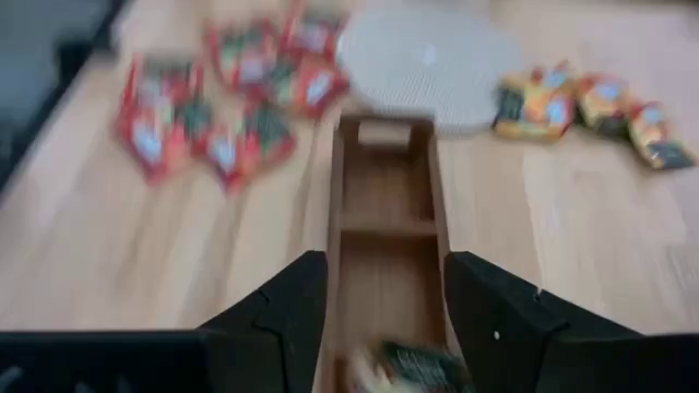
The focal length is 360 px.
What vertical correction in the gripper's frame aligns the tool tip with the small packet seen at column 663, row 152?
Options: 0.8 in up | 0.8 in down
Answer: 0.8 in down
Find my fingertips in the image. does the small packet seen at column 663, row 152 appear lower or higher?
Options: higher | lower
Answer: higher
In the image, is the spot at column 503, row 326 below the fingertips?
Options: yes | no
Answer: yes
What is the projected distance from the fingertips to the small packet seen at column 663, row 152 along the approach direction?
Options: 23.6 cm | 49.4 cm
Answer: 23.6 cm
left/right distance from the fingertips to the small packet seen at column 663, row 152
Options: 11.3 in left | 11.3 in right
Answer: 11.3 in right
